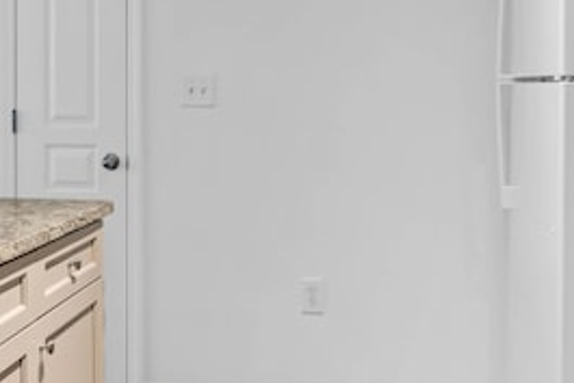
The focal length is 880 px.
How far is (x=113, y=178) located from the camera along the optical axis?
11.0 feet

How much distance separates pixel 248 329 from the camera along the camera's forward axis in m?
3.33

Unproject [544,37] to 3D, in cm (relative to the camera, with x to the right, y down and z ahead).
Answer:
(70, -43, 250)

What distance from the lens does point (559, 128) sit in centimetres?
239

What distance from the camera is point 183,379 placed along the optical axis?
337 cm

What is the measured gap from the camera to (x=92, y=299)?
2210mm

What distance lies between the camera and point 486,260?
3.23 m

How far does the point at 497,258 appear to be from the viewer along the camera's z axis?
3.23 metres

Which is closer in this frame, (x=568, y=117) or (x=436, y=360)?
(x=568, y=117)

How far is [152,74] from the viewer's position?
329 cm

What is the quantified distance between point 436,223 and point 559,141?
0.90 meters

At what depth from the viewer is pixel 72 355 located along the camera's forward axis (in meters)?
2.06

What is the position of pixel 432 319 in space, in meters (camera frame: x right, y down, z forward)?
(0.50, 0.44, 3.26)

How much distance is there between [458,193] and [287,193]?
60 centimetres

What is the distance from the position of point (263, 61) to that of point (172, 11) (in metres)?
0.39

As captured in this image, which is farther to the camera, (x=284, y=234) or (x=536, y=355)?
(x=284, y=234)

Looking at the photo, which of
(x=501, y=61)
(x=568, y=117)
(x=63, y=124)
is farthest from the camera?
(x=63, y=124)

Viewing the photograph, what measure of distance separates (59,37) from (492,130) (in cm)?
164

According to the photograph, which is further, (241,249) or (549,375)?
(241,249)

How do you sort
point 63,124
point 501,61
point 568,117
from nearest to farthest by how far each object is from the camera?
1. point 568,117
2. point 501,61
3. point 63,124

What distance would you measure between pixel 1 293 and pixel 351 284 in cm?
182

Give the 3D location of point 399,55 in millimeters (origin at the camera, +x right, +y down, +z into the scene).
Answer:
(396, -490, 3192)

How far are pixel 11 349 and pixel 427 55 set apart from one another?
1.98 m
